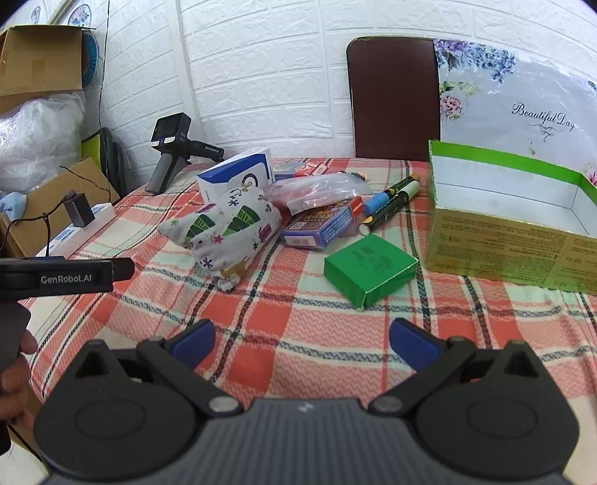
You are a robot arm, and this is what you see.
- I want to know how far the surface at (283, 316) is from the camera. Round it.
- 0.22 m
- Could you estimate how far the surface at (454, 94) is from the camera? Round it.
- 0.39 m
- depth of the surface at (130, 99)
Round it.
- 0.58 m
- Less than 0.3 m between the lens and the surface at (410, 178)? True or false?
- false
